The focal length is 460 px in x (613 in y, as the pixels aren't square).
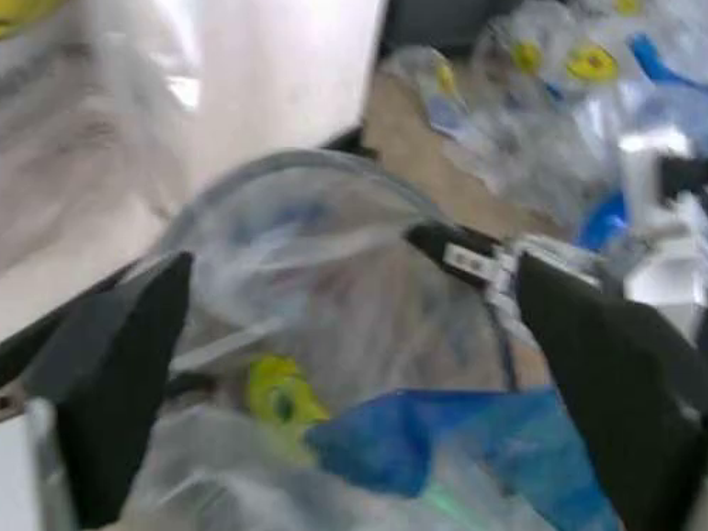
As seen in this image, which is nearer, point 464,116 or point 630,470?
point 630,470

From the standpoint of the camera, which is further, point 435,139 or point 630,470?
point 435,139

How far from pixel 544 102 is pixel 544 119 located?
0.024 metres

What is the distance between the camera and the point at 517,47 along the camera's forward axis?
1.043m

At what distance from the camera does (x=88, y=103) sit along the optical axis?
402mm

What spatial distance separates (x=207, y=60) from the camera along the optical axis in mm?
522

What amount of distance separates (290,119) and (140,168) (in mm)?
319

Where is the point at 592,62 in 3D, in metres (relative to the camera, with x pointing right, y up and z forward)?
(0.402, 0.257, 0.813)

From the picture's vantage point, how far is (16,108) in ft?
1.103

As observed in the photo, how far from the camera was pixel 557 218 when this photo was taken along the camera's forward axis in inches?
34.00

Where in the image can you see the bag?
(332, 301)

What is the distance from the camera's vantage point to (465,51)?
1093mm

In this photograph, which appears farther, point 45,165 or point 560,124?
point 560,124

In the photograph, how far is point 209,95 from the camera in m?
0.553

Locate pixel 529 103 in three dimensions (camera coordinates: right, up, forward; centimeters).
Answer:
(36.2, 25.2, 98.9)

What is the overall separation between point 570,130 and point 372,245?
23.38 inches

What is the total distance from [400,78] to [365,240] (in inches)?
30.14

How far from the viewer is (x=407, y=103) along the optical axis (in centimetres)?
101.0
